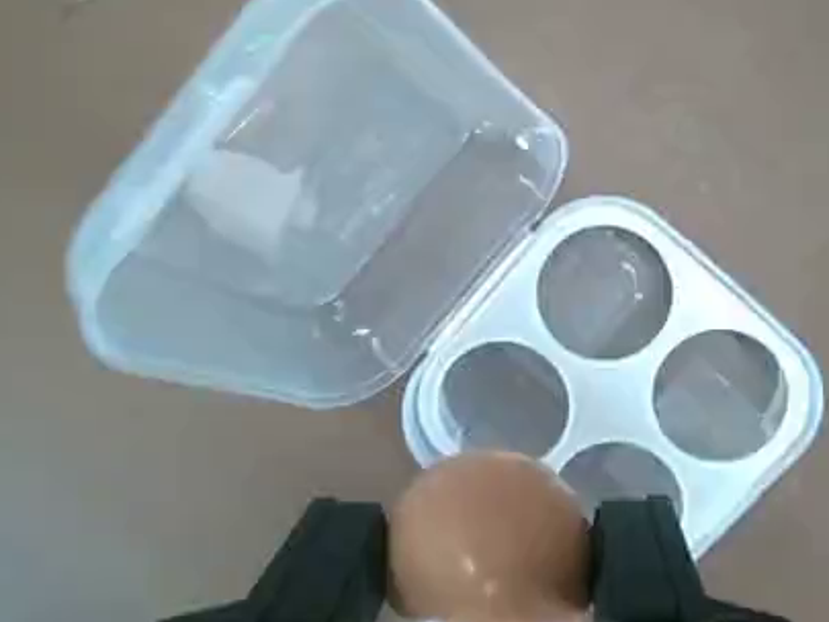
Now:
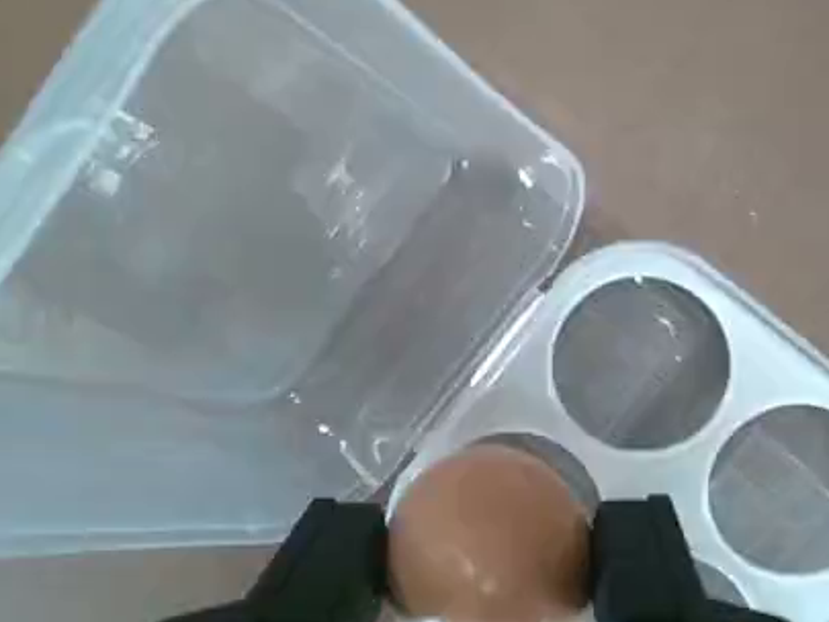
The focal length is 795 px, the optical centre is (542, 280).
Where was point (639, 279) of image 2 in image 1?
[607, 227]
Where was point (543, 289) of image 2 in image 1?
[532, 230]
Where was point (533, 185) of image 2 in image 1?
[527, 148]
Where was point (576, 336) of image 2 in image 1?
[556, 268]
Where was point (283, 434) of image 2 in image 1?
[331, 330]
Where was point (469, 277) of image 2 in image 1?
[476, 219]
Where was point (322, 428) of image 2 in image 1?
[358, 329]
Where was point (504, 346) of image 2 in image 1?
[500, 274]
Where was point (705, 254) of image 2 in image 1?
[659, 210]
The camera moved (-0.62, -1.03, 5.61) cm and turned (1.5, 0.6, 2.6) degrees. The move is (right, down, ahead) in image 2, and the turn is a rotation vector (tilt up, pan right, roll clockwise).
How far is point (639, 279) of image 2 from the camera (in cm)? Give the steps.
Match in image 1: (607, 227)
Lens distortion: small
Corrected for the turn = (607, 227) rotated by (-1.5, -0.6, -2.6) degrees = (597, 245)
Shift in x = 597 - 639 = -42 px
Pixels from centre = 597 - 542 = 55 px
Depth = (focal length * move right - pixels from centre * move ahead) / shift = (795 * (-0.62) - 55 * 5.61) / (-42) = (-492.9 - 308.55) / (-42) = -801.45 / (-42) = 19.1 cm
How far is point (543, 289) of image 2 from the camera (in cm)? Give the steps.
Match in image 1: (532, 230)
Lens distortion: small
Corrected for the turn = (532, 230) rotated by (-1.5, -0.6, -2.6) degrees = (522, 252)
Shift in y = 252 - 289 = -37 px
Pixels from centre = 252 - 280 = -28 px
Depth = (focal length * move down - pixels from centre * move ahead) / shift = (795 * (-1.03) - (-28) * 5.61) / (-37) = (-818.85 - (-157.08)) / (-37) = -661.77 / (-37) = 17.9 cm
